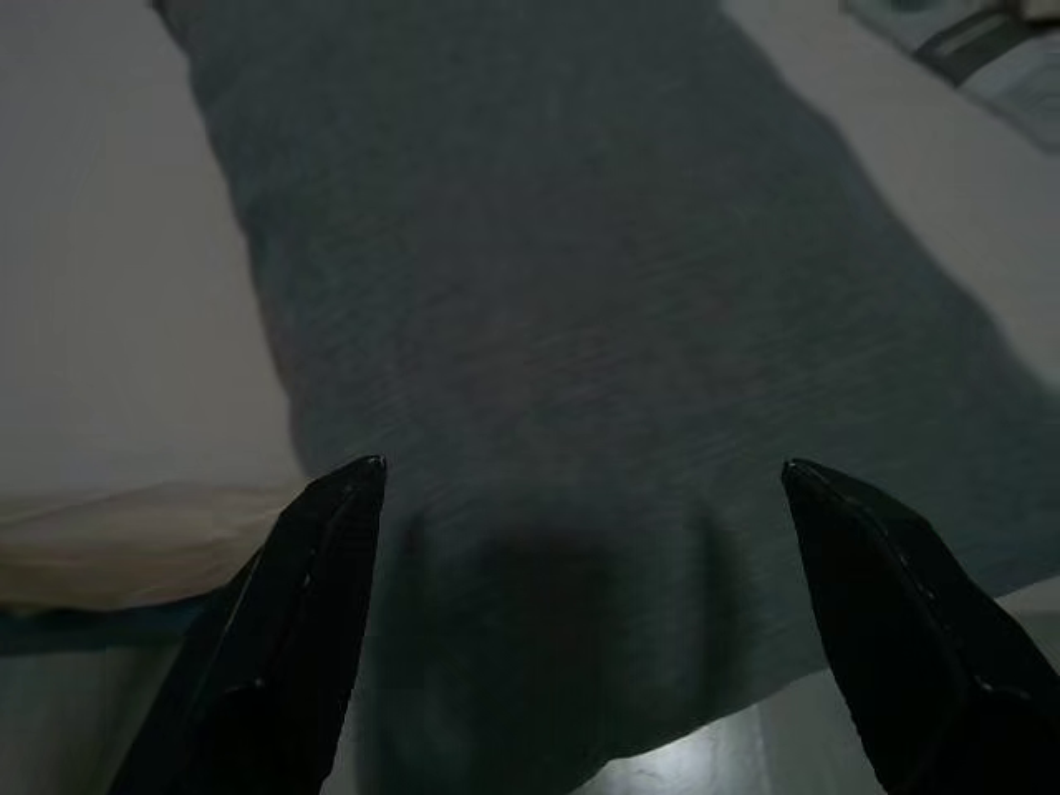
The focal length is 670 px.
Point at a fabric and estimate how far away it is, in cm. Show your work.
Location: (580, 274)
Opposite edges: (291, 415), (923, 252)
Apparent size = √((923 - 291)² + (415 - 252)²) = 653 px
Real size ≈ 20.8 cm
Distance = focal length · real size / apparent size = 670 · 20.8 / 653 = 21.3 cm
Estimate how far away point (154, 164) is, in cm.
42.1
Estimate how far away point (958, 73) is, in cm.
42.7
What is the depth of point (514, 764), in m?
0.161
